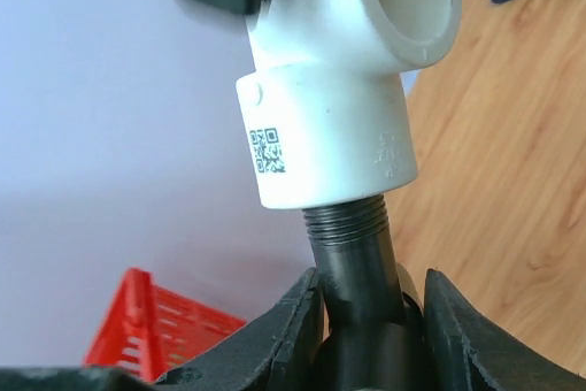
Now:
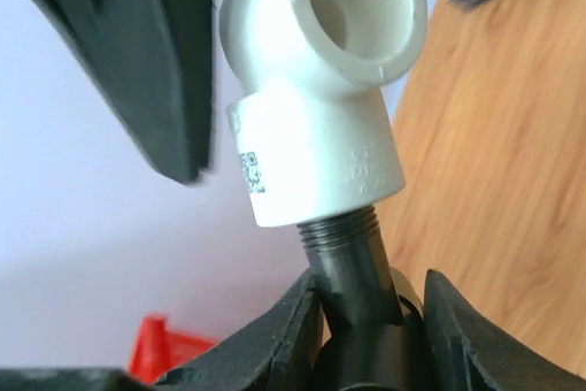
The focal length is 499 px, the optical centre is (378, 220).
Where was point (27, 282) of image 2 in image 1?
[7, 219]
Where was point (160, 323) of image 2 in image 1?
[144, 278]
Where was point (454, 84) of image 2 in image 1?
[473, 76]
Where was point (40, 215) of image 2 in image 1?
[31, 152]
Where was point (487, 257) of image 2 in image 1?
[490, 249]
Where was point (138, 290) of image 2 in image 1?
[123, 242]
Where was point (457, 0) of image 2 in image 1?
out of view
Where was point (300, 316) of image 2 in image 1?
on the gripper
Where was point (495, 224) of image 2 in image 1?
[502, 219]
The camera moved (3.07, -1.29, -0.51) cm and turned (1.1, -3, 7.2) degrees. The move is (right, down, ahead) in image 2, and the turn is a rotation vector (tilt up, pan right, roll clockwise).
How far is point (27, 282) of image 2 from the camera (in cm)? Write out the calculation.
Same point in image 1: (7, 219)
Lens distortion: too large to triangulate
Estimated depth ≈ 59.1 cm
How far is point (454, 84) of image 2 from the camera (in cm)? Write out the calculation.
Same point in image 1: (473, 76)
Lens distortion: small
With the camera's turn undone = (473, 76) rotated by (-1.1, 3, -7.2) degrees = (481, 72)
Shift in x = 481 - 454 = 27 px
Pixels from centre = 481 - 378 = 103 px
Depth = (focal length * move right - pixels from centre * move ahead) / shift = (499 * 3.07 - 103 * (-0.51)) / 27 = (1531.93 - (-52.53)) / 27 = 1584.46 / 27 = 58.7 cm
